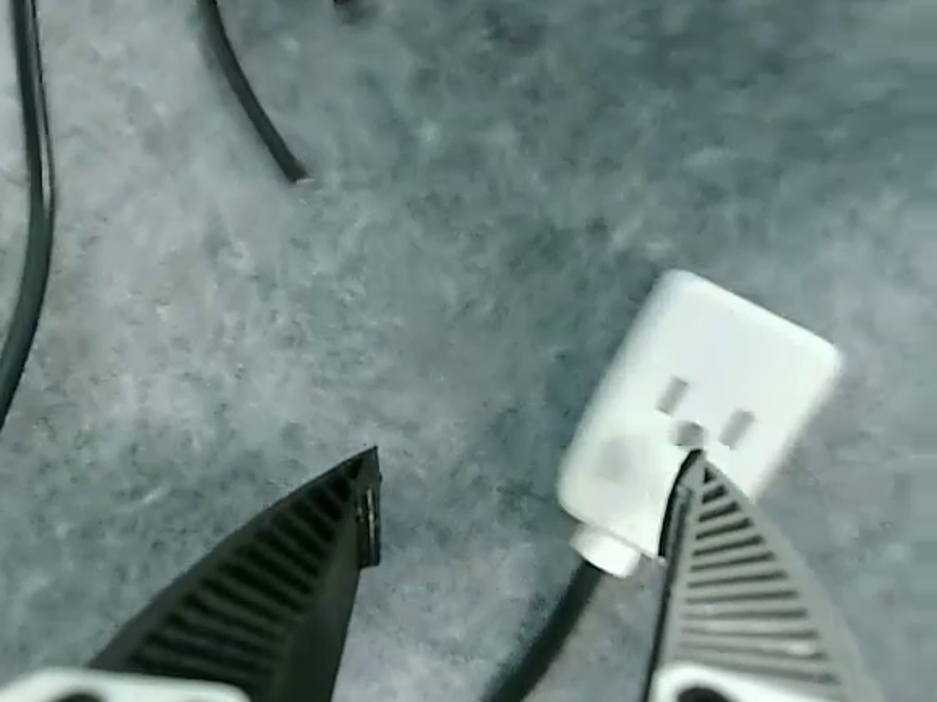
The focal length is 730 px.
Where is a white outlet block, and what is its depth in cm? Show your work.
Position in the image: (712, 375)
Edges: (611, 571), (760, 307)
Size in the image = √((760 − 611)² + (571 − 307)²) = 303 px
Actual size ≈ 5.9 cm
Depth = focal length × actual size ÷ size in the image = 730 × 5.9 ÷ 303 = 14.2 cm
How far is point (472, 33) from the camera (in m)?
0.14
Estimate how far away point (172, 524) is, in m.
0.17
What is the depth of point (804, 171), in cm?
13.9
